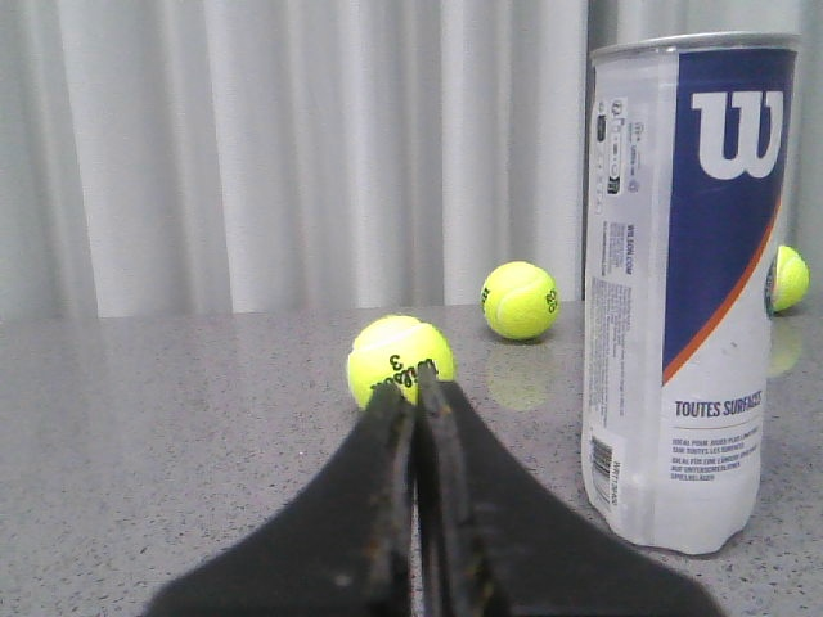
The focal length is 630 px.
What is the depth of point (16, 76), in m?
0.642
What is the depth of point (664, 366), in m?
0.248
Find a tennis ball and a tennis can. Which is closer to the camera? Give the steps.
Tennis ball: pixel (400, 361), depth ≈ 37.4 cm
Tennis can: pixel (682, 284), depth ≈ 23.8 cm
Compare the depths: 23.8 < 37.4
Closer: tennis can
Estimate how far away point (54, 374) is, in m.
0.522
